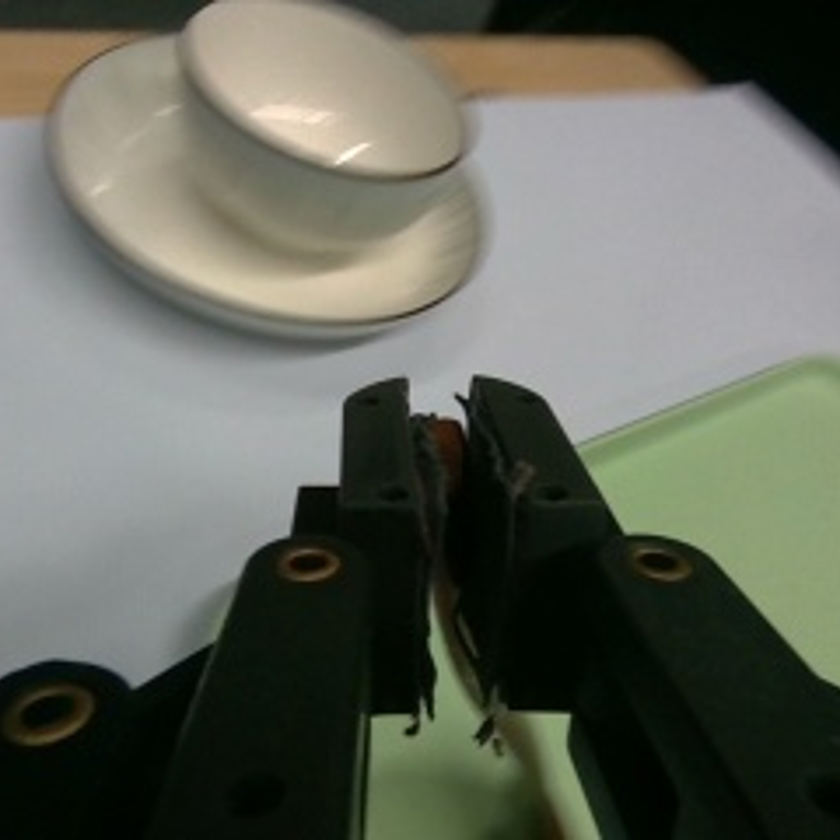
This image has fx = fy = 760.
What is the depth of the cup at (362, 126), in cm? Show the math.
Physical size ~ 10.9 cm
Edges: (187, 126), (467, 126)
Size in pixels = 467 - 187 = 280 px
Distance from the camera = focal length * physical size / size in pixels = 760 * 10.9 / 280 = 29.6 cm
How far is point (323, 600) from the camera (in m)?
0.07
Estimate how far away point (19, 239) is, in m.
0.29
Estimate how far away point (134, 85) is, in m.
0.33
